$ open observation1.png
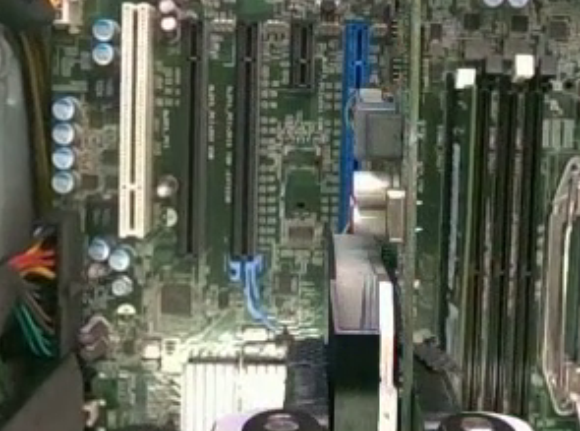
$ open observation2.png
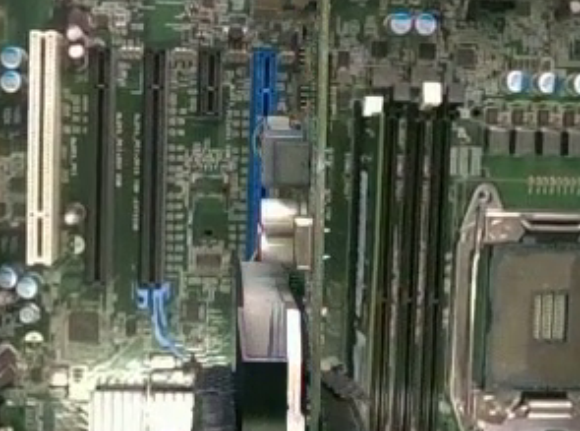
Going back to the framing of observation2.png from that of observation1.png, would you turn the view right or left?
Right.
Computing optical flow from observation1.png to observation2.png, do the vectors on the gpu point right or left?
Left.
